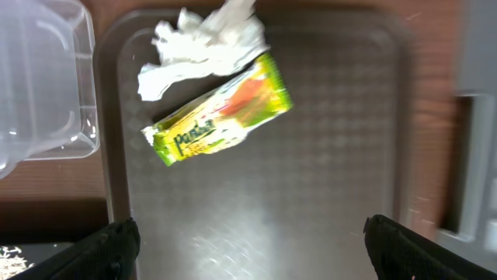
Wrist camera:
Q1. If you crop this photo a little at a time from the bottom edge, which of the yellow-green snack wrapper or the white tissue gets cut off first?
a. the yellow-green snack wrapper b. the white tissue
A1. a.

Q2. For a loop over y counting down from height-1 in top-left-origin pixel coordinates, which is reached first, the yellow-green snack wrapper or the white tissue?
a. the yellow-green snack wrapper b. the white tissue
A2. a.

